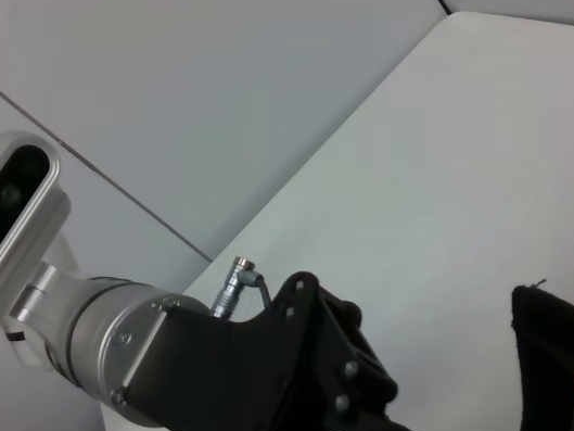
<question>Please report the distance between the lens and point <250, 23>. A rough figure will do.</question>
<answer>roughly 0.69 m</answer>
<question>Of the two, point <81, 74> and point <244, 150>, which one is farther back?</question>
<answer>point <244, 150></answer>
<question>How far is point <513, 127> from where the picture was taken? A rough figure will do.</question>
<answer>roughly 0.56 m</answer>
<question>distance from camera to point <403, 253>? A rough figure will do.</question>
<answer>roughly 0.56 m</answer>
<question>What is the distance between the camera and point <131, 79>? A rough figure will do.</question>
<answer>roughly 0.67 m</answer>
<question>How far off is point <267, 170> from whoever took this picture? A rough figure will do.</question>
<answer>roughly 0.77 m</answer>
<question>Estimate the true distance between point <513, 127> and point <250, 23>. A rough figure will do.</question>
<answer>roughly 0.30 m</answer>
